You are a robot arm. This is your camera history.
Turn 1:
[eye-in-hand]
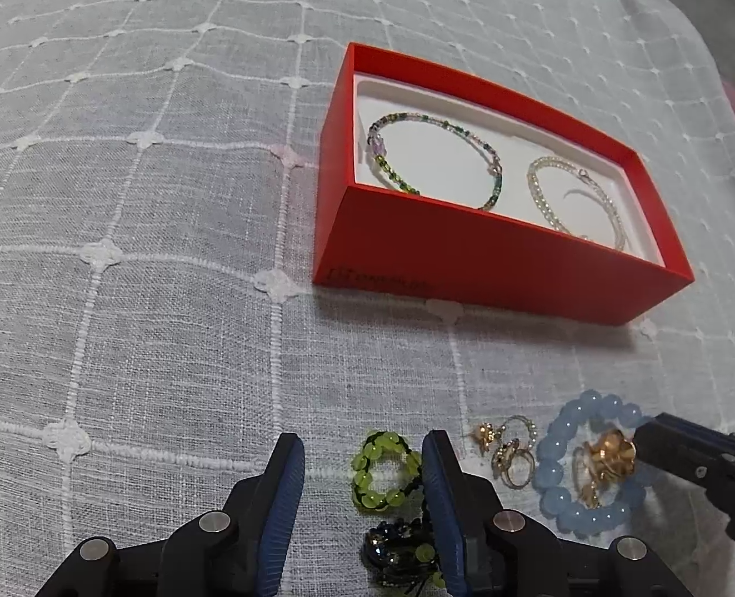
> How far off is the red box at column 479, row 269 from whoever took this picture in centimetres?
Approx. 15.1 centimetres
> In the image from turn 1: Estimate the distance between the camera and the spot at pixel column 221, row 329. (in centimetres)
Approx. 13.5 centimetres
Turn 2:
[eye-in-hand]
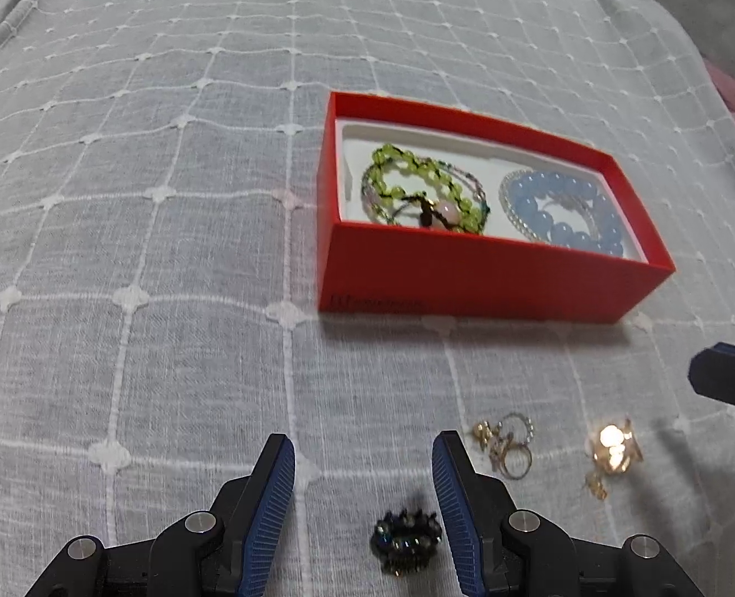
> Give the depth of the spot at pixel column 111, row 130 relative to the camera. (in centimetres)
Approx. 22.7 centimetres
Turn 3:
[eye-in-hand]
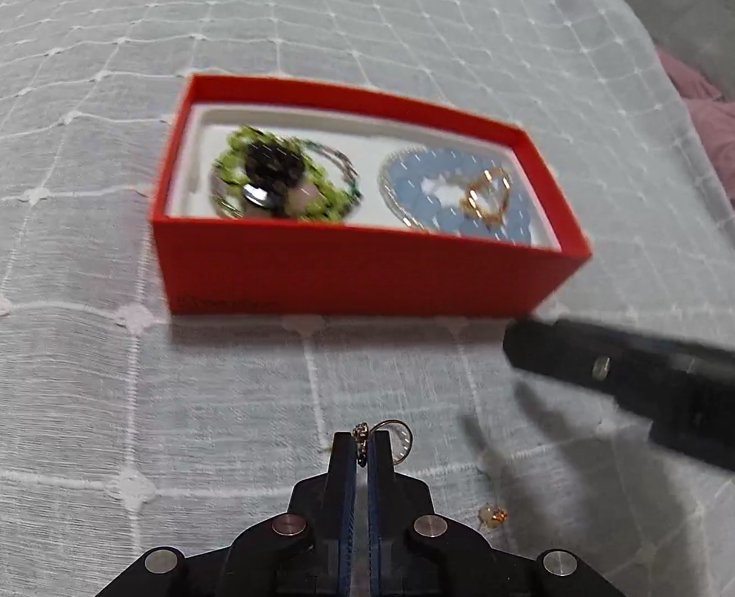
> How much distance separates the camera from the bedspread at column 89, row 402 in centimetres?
Approx. 12.1 centimetres
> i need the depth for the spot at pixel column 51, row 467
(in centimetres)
Approx. 10.2 centimetres
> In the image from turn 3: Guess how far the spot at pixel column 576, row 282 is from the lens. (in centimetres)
Approx. 23.4 centimetres
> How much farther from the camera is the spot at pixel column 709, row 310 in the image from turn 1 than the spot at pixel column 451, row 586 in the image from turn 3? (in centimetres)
19.0 centimetres
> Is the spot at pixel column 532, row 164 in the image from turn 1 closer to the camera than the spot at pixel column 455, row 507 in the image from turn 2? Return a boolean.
False
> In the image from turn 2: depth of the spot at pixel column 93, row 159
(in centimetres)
Approx. 20.8 centimetres
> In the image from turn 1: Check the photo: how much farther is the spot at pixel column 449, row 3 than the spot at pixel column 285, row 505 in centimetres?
Approx. 32.9 centimetres
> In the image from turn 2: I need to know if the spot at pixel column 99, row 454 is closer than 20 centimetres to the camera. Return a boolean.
True
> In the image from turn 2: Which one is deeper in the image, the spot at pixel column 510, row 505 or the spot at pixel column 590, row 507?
The spot at pixel column 590, row 507
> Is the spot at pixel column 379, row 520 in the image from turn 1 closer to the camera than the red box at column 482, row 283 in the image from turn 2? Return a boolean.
True
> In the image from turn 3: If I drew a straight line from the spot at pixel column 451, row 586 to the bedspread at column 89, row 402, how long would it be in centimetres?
Approx. 13.4 centimetres
